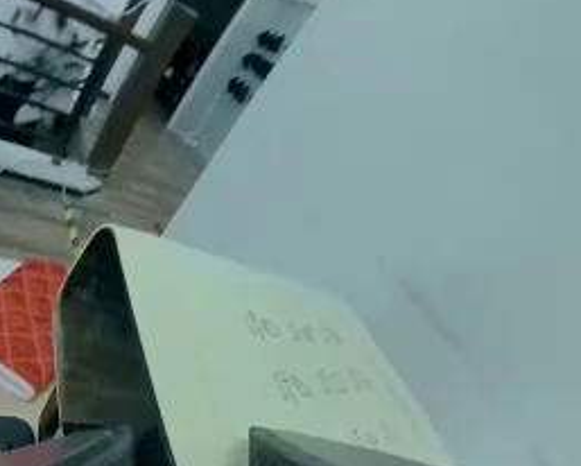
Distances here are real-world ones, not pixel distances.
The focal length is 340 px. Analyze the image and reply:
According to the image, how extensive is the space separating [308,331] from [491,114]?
53.0 cm

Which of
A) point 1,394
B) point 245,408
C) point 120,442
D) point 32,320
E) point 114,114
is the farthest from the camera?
point 114,114

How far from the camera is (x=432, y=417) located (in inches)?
19.43

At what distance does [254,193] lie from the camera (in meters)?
0.858

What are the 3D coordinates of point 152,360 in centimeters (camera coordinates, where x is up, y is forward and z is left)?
(-4.8, 11.4, 5.0)

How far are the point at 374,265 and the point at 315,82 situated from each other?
1.518ft

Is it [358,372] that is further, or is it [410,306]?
[410,306]

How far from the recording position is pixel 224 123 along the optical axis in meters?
4.524

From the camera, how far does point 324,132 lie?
761 millimetres

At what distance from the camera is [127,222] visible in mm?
2100

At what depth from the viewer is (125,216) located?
2142 mm

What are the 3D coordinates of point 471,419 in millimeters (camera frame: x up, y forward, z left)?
(-261, 457, -278)

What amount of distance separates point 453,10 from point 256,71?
4.141 m

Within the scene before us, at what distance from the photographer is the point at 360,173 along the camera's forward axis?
682 millimetres

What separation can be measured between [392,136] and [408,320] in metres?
0.332

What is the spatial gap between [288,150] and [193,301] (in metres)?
0.701

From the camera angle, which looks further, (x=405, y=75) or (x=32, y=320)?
(x=405, y=75)

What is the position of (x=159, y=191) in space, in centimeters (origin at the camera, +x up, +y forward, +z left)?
(38.1, 280.0, 111.4)

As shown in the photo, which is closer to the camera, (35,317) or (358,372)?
(358,372)

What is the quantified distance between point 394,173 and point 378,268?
0.173 metres

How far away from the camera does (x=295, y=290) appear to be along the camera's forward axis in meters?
0.241

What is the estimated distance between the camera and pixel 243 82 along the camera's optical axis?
4464mm

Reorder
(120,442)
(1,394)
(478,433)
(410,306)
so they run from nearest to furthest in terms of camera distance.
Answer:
(120,442), (1,394), (478,433), (410,306)
